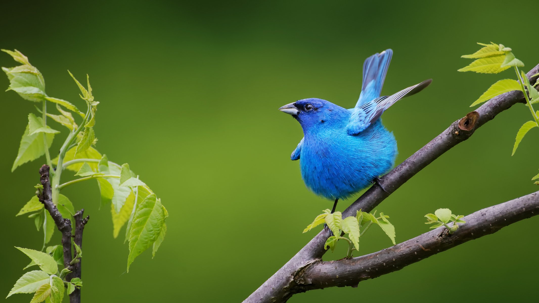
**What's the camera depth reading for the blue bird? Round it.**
43 cm

